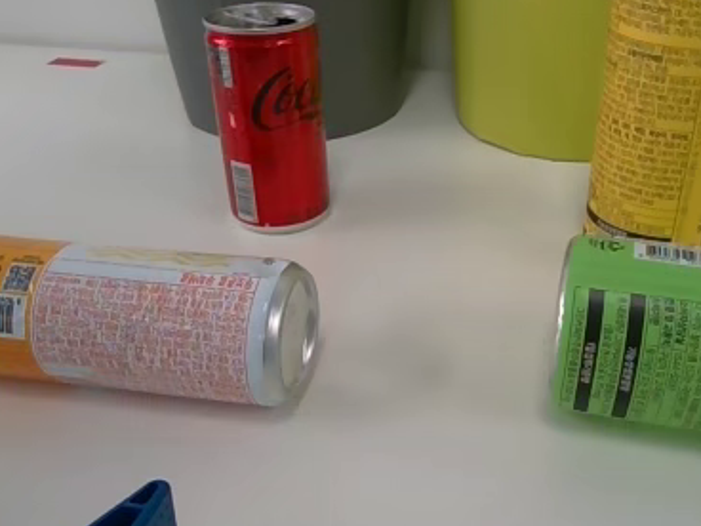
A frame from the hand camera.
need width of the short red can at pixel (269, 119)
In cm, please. That'd be about 5.0 cm.
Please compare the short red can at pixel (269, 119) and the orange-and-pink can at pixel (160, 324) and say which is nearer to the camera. The orange-and-pink can is closest.
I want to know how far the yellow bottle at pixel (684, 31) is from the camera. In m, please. Maybe 0.286 m.
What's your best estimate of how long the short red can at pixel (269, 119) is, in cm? Best guess, 11.0 cm.
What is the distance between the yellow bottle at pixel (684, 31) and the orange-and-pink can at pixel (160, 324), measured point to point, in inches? About 8.7 in.
